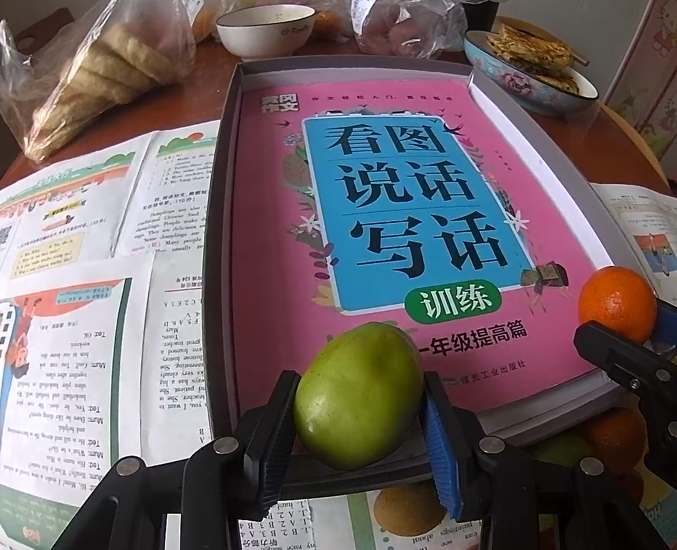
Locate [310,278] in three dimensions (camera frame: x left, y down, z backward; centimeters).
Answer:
(1.3, 0.2, -16.0)

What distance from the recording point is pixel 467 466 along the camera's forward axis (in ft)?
0.219

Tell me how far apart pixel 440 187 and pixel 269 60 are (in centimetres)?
18.3

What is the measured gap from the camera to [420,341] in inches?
5.68

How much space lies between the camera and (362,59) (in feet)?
0.853

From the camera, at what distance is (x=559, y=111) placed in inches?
11.49

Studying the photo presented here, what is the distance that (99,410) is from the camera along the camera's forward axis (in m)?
0.126

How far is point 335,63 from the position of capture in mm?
259

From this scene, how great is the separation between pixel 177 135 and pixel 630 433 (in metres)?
0.352

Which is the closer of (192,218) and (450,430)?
(450,430)

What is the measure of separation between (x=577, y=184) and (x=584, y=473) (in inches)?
7.84

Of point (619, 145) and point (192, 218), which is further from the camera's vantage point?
point (619, 145)

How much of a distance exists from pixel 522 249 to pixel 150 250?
0.712 feet

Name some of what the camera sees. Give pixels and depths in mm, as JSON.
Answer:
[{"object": "green fruit", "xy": [357, 404], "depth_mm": 91}, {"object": "pink book", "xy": [403, 224], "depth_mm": 181}, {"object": "grey tray", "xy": [218, 246], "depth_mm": 146}]

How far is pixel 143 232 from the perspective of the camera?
186 millimetres

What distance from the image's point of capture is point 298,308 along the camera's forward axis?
151 millimetres

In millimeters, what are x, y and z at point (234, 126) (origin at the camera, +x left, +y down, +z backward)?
(75, -105, -217)

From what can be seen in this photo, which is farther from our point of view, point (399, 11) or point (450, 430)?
point (399, 11)
